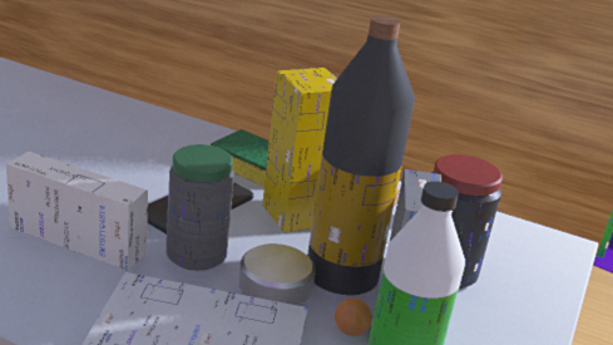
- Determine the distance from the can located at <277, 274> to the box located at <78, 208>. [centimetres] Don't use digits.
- twenty-four centimetres
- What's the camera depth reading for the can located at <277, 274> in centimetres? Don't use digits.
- eighty-seven centimetres
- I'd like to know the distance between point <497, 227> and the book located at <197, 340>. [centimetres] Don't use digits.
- forty-eight centimetres
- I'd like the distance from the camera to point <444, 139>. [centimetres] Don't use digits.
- one hundred thirty-seven centimetres
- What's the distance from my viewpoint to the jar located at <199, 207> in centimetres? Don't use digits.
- eighty-seven centimetres
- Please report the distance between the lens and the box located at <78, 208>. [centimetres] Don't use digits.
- eighty-nine centimetres
